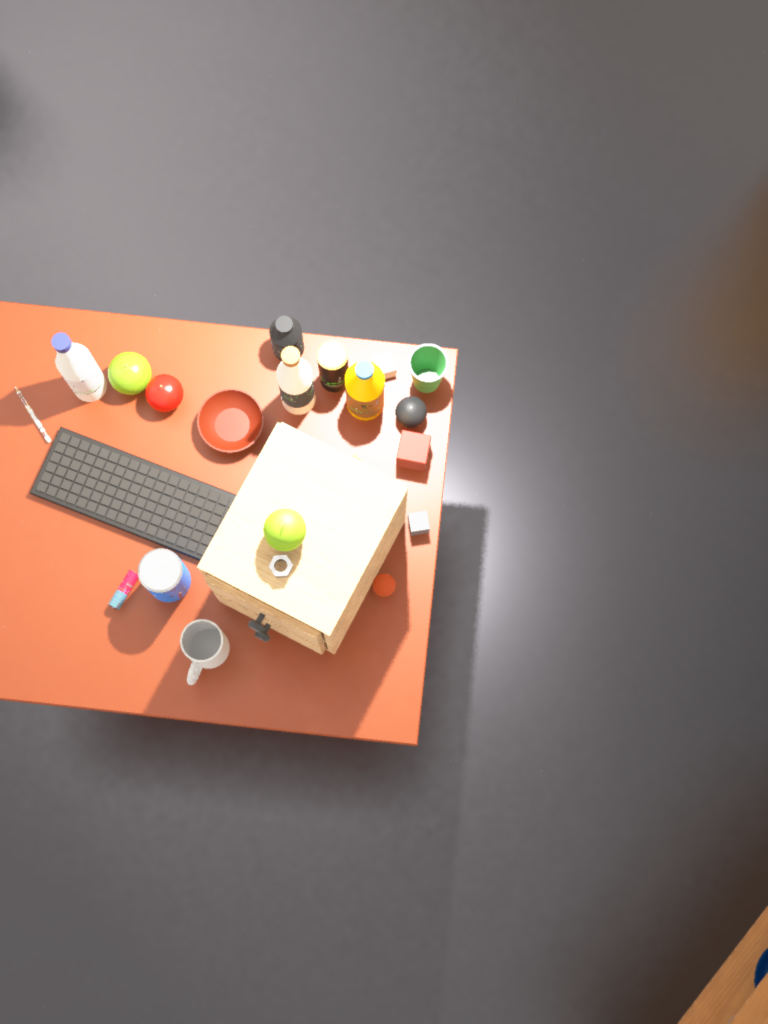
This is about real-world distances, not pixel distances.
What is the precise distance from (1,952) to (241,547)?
4.566 ft

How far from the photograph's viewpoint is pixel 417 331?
3.290m

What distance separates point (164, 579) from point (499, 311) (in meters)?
1.386

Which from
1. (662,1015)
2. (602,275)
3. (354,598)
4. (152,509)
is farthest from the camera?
(602,275)

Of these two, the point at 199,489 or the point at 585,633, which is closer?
the point at 199,489

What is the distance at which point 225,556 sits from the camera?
2.107 m

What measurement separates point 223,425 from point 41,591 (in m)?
0.427

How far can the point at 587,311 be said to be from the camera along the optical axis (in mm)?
3303

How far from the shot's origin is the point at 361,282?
3.317 m

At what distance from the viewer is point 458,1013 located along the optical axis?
2941 millimetres

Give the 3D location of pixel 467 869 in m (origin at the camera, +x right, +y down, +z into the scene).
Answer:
(0.185, 0.794, 3.009)

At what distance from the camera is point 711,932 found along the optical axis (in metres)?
2.981

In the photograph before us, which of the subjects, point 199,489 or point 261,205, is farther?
point 261,205

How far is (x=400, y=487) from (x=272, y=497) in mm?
202

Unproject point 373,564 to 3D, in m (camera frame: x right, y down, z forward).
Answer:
(-0.017, 0.085, 2.200)

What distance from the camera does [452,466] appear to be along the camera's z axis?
10.546 feet

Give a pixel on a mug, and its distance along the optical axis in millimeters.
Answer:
(203,647), 2312 millimeters

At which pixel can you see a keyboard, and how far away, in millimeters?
[132, 494], 2358 millimeters

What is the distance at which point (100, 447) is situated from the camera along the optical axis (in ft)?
7.799
